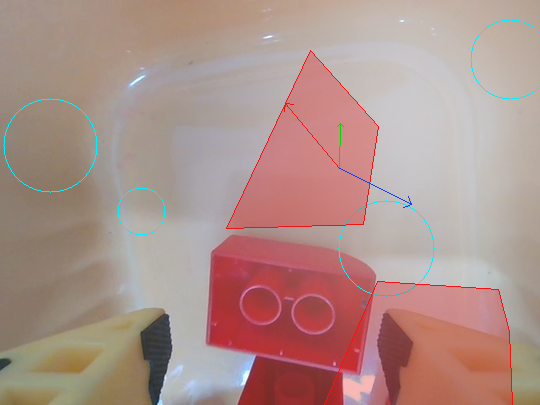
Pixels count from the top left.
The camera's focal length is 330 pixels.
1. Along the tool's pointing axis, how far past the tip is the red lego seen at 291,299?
About 0.2 inches, forward only.
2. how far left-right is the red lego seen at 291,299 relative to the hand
From here, 0.2 inches to the right.
